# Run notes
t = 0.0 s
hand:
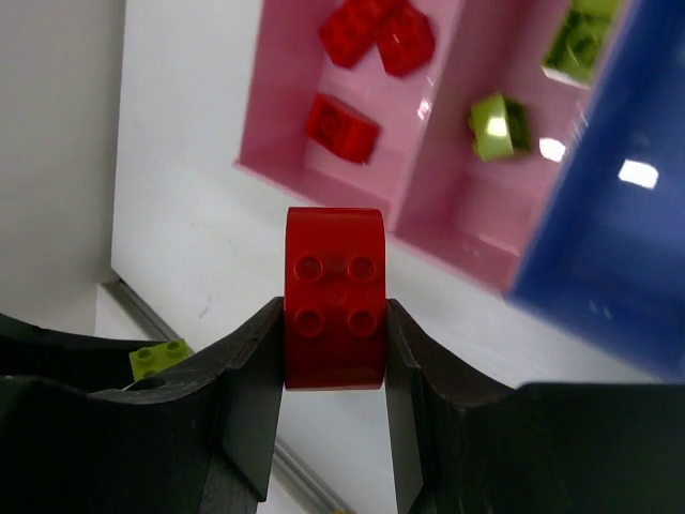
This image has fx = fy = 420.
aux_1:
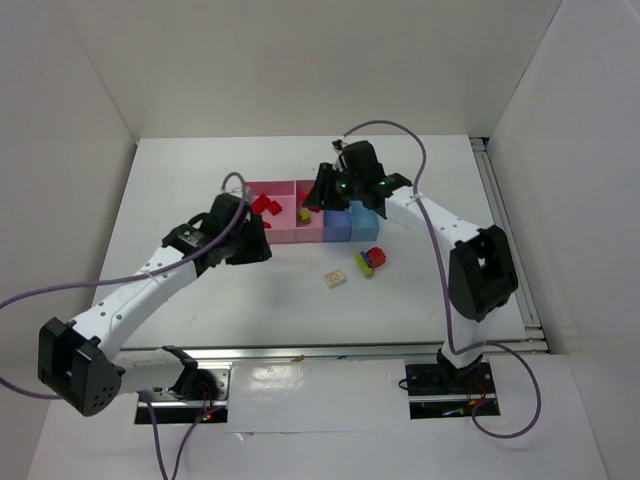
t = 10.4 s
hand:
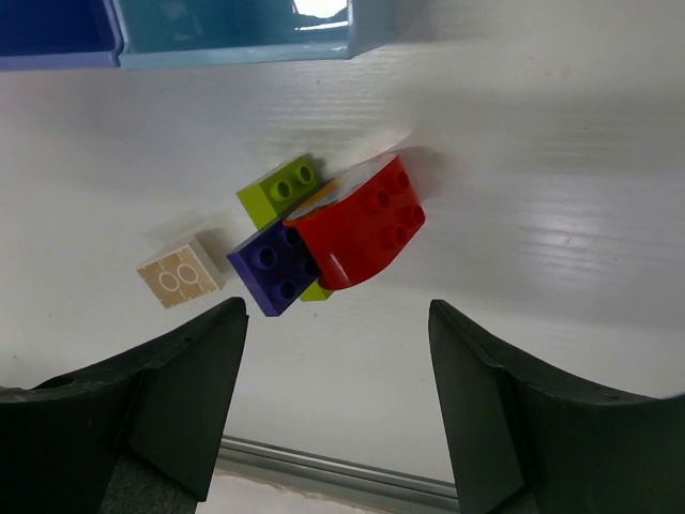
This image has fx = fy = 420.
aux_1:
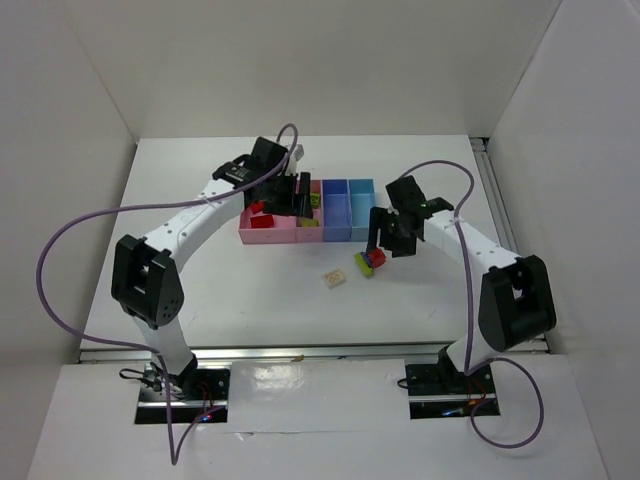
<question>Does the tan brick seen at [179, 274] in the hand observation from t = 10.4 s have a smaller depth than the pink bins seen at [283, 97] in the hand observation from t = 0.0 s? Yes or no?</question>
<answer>yes</answer>
